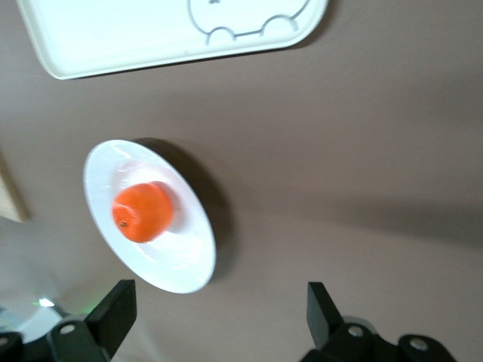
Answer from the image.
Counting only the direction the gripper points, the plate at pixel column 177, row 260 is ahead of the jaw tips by 24 cm.
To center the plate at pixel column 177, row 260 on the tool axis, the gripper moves 8 cm left and 8 cm down.
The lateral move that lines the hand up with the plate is 8 cm left.
